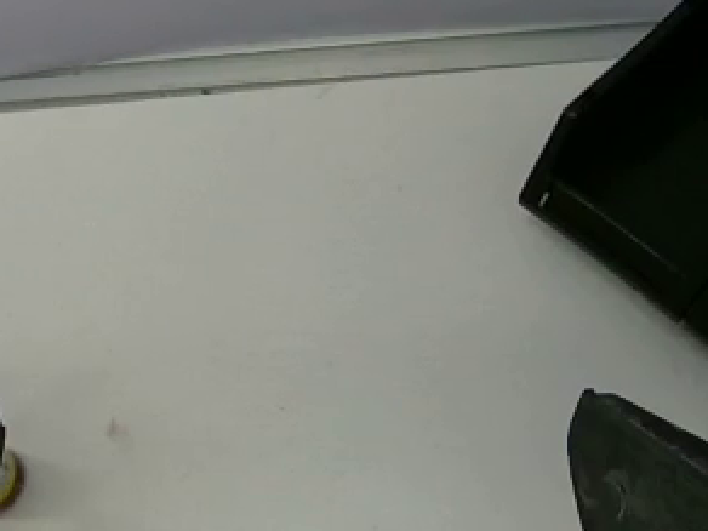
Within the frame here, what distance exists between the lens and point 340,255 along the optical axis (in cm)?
62.7

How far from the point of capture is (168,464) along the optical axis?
58.1 centimetres

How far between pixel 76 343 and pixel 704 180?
414 mm

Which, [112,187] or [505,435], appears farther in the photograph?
[112,187]

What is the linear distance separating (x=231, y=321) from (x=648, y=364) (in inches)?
10.06

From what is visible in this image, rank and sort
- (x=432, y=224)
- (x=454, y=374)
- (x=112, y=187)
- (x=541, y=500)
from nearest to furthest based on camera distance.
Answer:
(x=541, y=500) → (x=454, y=374) → (x=432, y=224) → (x=112, y=187)

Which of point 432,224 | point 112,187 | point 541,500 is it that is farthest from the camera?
point 112,187

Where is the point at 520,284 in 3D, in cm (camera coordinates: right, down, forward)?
(10.1, 1.2, 59.9)

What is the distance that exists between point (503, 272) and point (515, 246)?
0.067 feet

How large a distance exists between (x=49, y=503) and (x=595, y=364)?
34.2 centimetres

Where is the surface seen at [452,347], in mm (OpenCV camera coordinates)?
(59, 50, 587)

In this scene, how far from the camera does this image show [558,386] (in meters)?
0.567

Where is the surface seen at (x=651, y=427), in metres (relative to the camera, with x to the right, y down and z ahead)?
(0.037, 0.020, 0.122)

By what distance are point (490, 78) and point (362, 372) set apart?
9.03 inches

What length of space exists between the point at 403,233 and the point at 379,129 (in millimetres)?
85

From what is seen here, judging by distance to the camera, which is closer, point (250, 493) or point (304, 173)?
point (250, 493)

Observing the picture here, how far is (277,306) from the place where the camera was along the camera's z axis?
61.7 centimetres

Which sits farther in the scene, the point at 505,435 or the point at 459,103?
the point at 459,103

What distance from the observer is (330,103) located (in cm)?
68.4

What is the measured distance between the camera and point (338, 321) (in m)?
0.606

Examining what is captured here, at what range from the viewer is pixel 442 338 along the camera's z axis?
59.1 cm

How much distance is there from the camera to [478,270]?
1.994 feet

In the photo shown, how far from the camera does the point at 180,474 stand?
57.6cm
